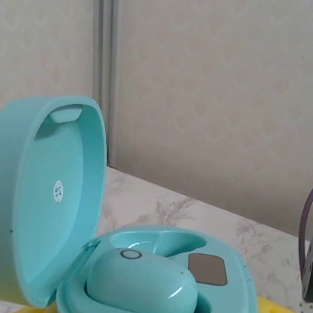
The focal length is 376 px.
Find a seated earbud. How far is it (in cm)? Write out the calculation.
Pixel: (141, 287)
Endpoints: (92, 264), (195, 304)
Apparent span = sqrt((195 - 92)^2 + (304 - 264)^2) = 110 px
Actual span: about 2.1 cm
Distance = focal length * actual span / apparent span = 376 * 2.1 / 110 = 7.2 cm
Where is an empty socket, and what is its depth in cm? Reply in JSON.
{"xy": [201, 310], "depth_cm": 7.2}
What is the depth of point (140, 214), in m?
0.67
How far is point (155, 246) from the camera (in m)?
0.10
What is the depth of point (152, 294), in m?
0.07
